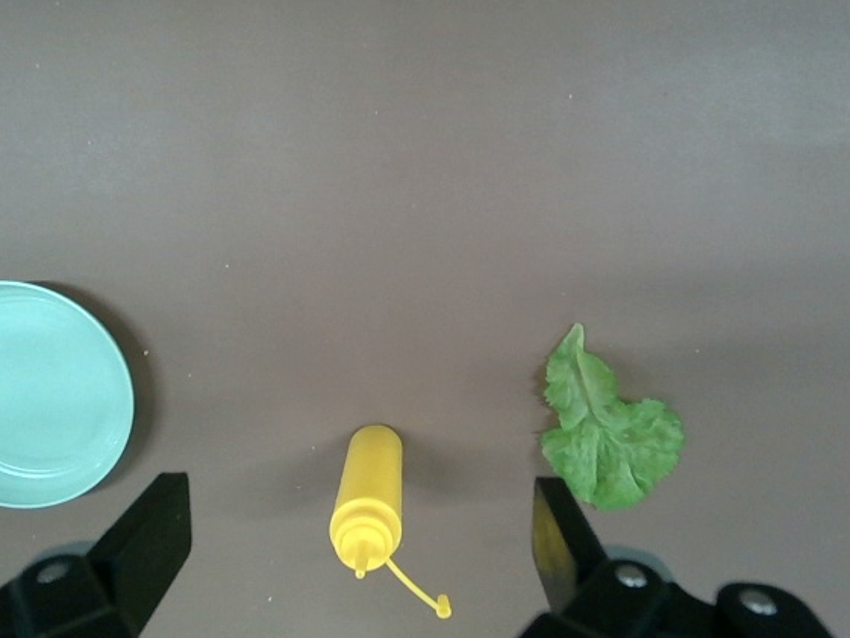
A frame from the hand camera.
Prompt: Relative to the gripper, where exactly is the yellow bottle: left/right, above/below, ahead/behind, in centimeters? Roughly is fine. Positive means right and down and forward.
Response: -1, +12, +20

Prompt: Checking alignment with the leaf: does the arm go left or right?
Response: right

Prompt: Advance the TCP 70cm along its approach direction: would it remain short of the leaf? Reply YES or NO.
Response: NO.

